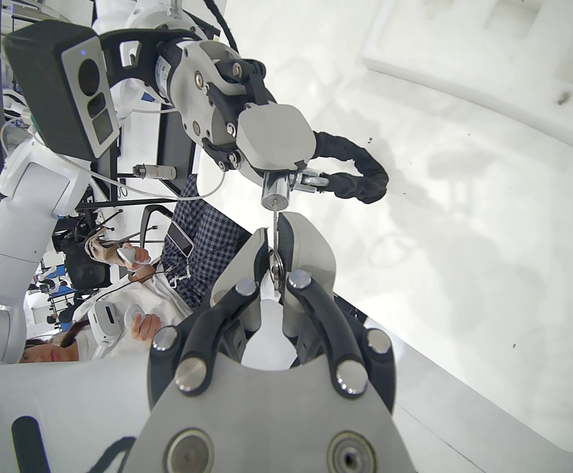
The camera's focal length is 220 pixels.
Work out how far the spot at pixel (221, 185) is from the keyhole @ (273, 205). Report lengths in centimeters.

50.9 cm

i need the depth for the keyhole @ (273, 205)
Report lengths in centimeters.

14.2 cm

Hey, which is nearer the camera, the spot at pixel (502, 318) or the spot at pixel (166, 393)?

the spot at pixel (166, 393)

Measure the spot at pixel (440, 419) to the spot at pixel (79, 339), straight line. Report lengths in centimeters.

152.8 cm

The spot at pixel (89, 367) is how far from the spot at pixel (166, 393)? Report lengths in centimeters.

31.4 cm

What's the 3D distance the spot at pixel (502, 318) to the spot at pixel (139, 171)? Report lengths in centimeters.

133.9 cm

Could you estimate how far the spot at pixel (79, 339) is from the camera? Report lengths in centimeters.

65.2 cm

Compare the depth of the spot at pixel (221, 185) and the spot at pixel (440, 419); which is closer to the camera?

the spot at pixel (221, 185)

